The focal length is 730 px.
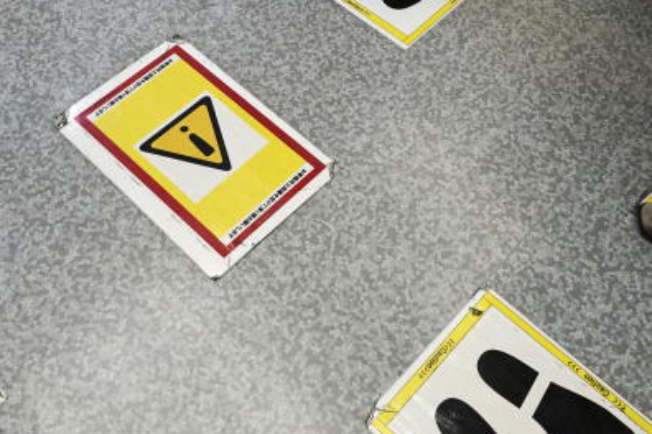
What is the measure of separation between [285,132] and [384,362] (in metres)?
0.45

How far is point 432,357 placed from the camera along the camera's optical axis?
1.18 meters

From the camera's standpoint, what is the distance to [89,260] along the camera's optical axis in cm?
119

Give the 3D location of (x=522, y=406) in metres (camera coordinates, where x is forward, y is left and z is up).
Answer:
(1.16, -0.28, -0.28)

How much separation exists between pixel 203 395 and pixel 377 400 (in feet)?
0.86

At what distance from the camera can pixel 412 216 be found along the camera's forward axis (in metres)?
1.29

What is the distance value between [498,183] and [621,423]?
1.40 ft

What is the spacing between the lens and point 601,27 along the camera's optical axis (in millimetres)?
1557

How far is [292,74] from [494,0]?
0.48 meters

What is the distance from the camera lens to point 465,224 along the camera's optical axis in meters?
1.30

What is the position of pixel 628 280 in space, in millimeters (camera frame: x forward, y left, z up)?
(1287, -488, -99)

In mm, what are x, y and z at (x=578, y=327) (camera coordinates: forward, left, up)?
(1235, -392, -171)

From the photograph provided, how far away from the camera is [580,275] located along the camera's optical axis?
1280 mm

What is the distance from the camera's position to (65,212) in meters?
1.22

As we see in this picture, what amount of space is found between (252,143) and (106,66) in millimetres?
342

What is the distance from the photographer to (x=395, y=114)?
1392mm

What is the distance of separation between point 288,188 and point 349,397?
1.21 feet

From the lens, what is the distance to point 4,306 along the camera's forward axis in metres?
1.13

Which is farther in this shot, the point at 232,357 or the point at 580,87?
the point at 580,87
